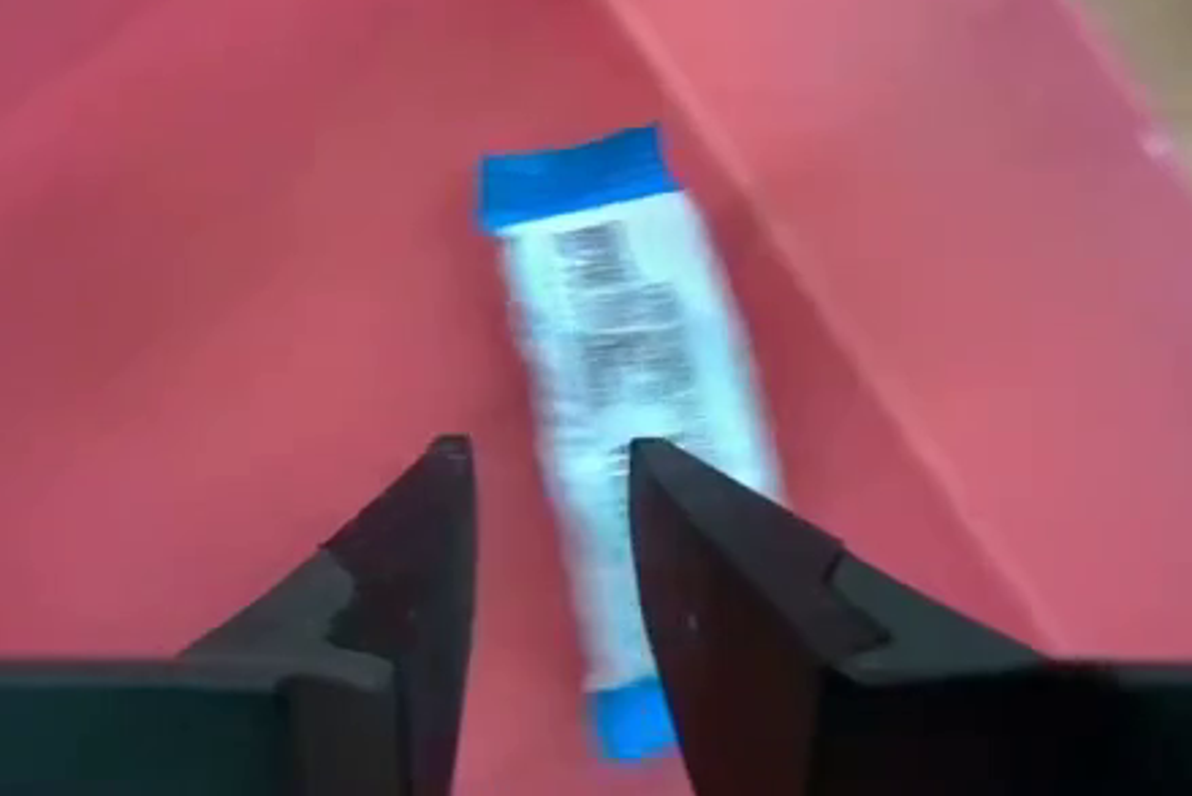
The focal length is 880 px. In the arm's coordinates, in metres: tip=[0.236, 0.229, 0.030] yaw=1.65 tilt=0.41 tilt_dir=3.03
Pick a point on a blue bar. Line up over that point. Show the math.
Blue bar: at (617, 406)
Spot straight below the gripper: (520, 449)
Gap right in the picture ≈ 0.013 m
Gap up in the picture ≈ 0.008 m
Picture right, in the arm's axes = (cos(yaw), sin(yaw)) = (cos(1.65), sin(1.65)) = (-0.079, 0.997)
Picture up, in the arm's axes = (-sin(yaw), cos(yaw)) = (-0.997, -0.079)
Move = gap right × picture right + gap up × picture up = 0.013 × (-0.079, 0.997) + 0.008 × (-0.997, -0.079) = (-0.009, 0.012) m
Target = tip + move = (0.236, 0.229) + (-0.009, 0.012) = (0.227, 0.241) m
Distance to move = √((-0.009)² + 0.012²) = 0.015 m
Lined up to begin with (within 0.02 m)? 0.015 < 0.02, so yes
